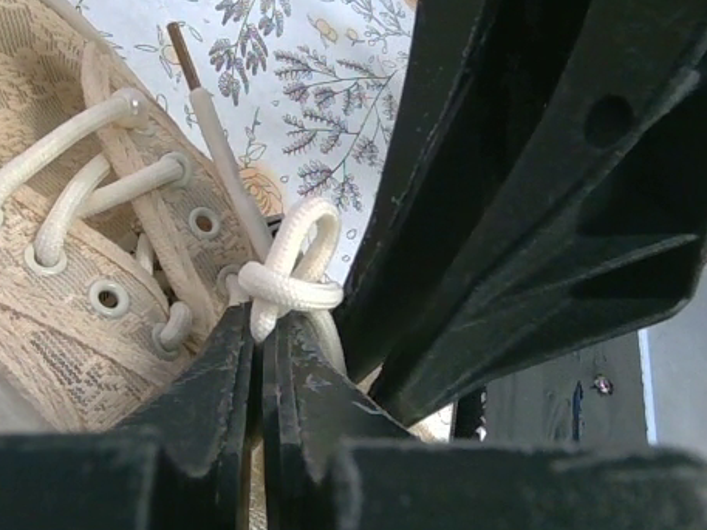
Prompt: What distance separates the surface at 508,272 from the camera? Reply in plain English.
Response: Measured from the camera, the surface at 508,272 is 12.9 cm away.

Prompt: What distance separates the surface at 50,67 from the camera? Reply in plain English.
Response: Measured from the camera, the surface at 50,67 is 16.4 cm away.

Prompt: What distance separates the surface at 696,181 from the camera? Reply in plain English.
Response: Measured from the camera, the surface at 696,181 is 13.1 cm away.

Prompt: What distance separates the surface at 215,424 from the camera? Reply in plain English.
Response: Measured from the camera, the surface at 215,424 is 8.0 cm away.

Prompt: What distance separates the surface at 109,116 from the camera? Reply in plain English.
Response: Measured from the camera, the surface at 109,116 is 14.8 cm away.

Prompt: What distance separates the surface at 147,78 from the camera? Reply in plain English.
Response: Measured from the camera, the surface at 147,78 is 23.7 cm away.

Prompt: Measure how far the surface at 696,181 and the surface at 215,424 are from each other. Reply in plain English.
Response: Going straight from the surface at 696,181 to the surface at 215,424 covers 10.2 cm.

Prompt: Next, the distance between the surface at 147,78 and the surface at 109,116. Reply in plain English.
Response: As the crow flies, the surface at 147,78 to the surface at 109,116 is 9.7 cm.

